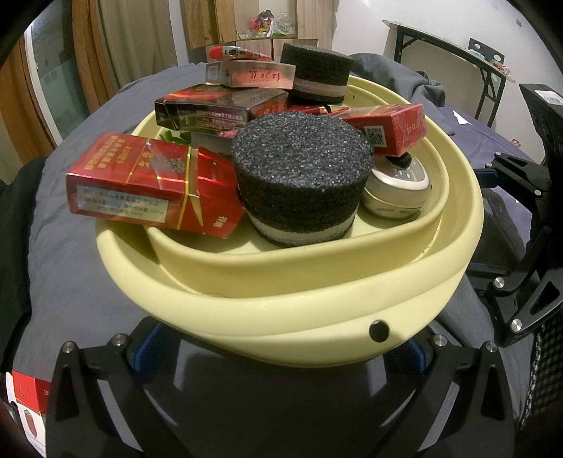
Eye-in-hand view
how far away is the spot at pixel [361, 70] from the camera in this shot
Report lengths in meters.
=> Somewhere near 0.276 meters.
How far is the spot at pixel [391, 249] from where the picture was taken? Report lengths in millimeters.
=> The camera is 83 millimeters from the spot at pixel [391, 249].
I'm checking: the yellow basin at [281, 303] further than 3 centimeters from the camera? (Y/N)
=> Y
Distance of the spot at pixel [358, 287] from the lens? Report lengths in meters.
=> I'd estimate 0.060 meters.
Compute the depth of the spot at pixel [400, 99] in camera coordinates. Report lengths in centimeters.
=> 16.9 centimeters, roughly.
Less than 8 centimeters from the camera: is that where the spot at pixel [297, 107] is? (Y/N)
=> N
